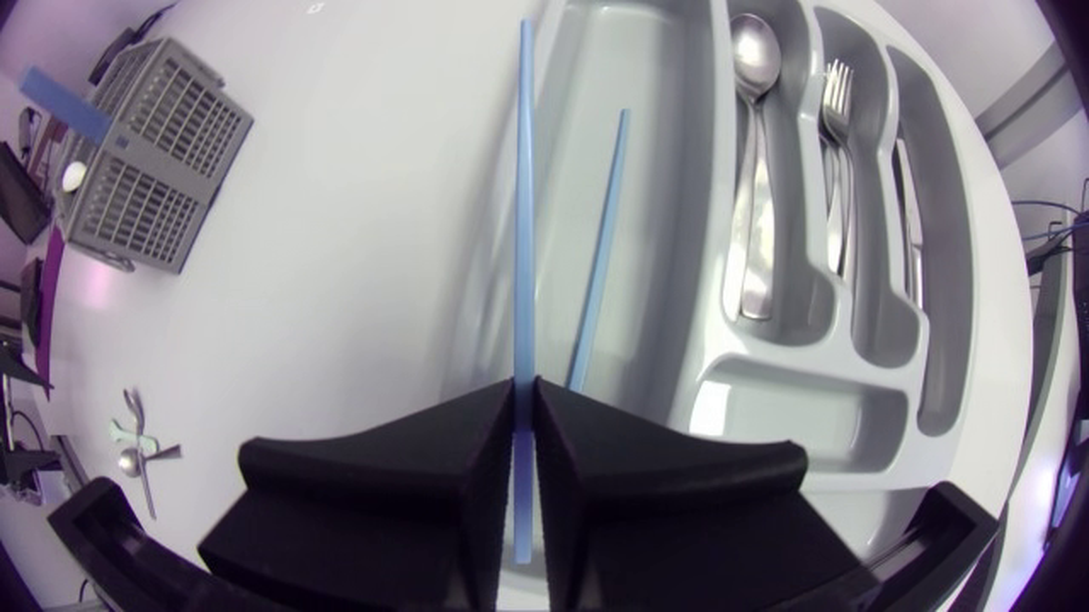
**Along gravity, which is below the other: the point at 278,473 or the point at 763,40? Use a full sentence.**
Of the point at 278,473 and the point at 763,40, the point at 763,40 is lower.

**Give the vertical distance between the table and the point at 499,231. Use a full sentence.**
Relative to the table, the height of the point at 499,231 is 4.8 centimetres.

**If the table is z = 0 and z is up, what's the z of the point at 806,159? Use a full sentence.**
Measured up from the table, the point at 806,159 is at 2.4 centimetres.

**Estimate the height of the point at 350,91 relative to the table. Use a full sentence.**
Measured up from the table, the point at 350,91 is at 0.0 centimetres.

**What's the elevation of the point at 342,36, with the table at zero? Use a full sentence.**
The point at 342,36 is 0.0 centimetres above the table.

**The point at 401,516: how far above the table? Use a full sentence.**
The point at 401,516 is 13.8 centimetres above the table.

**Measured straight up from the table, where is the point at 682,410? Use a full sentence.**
The point at 682,410 is 4.3 centimetres above the table.

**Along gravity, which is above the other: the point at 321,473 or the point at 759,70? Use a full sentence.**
Of the point at 321,473 and the point at 759,70, the point at 321,473 is higher.

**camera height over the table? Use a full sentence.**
The lens's height over the table is 17.9 centimetres.

